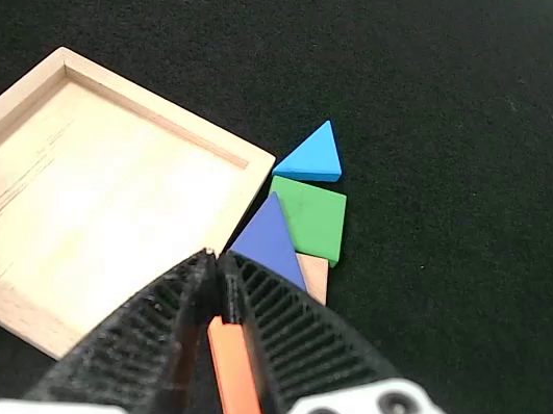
1. whats closer to the camera pixel (475, 103) or the violet triangle seen at (266, 238)
(1) pixel (475, 103) (2) the violet triangle seen at (266, 238)
2
2. camera to pixel (88, 227) distance pls
(1) 10.2 centimetres (2) 19.3 centimetres
2
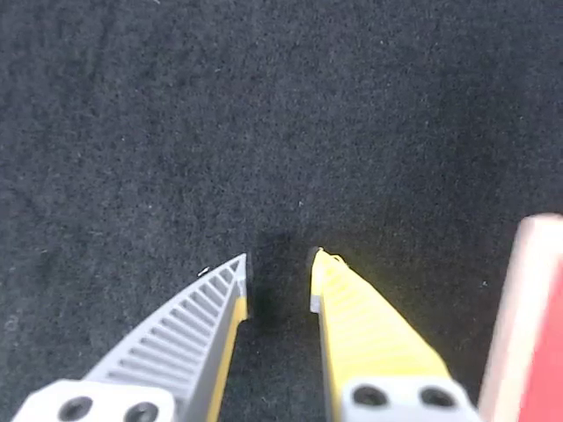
3. camera to pixel (376, 311) distance pls
(1) 4.9 centimetres (2) 10.3 centimetres
2
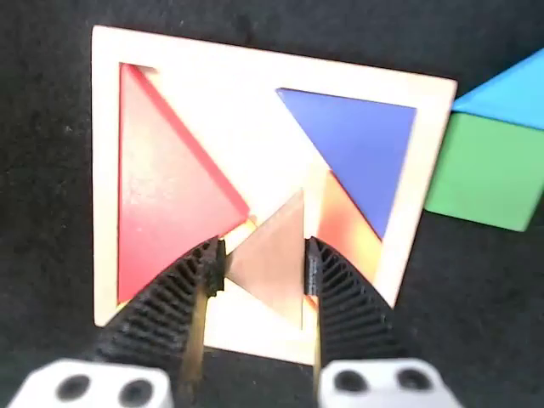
4. camera to the square wooden tray seen at (255, 59) distance pls
(1) 13.4 centimetres (2) 9.0 centimetres
1
